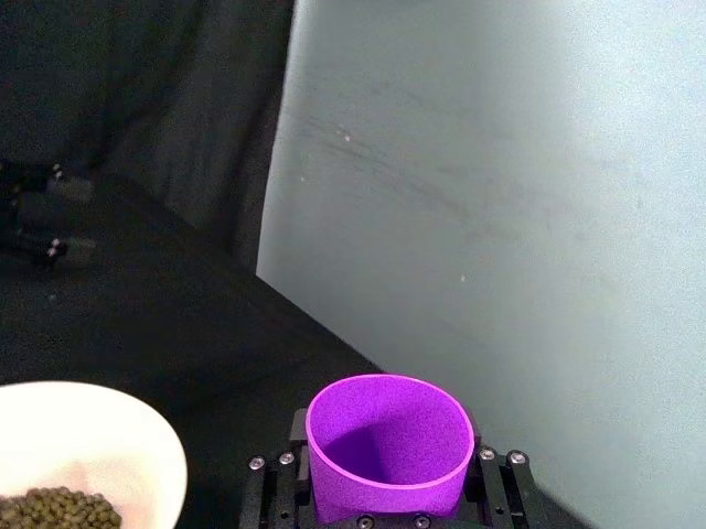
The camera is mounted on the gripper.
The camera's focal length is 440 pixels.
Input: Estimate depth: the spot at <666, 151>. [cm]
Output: 54.4
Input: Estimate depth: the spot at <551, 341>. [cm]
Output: 65.6
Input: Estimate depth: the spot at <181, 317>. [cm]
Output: 46.4
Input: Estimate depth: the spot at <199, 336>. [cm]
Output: 44.6
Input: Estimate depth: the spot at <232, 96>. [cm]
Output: 86.2
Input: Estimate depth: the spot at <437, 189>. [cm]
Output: 74.1
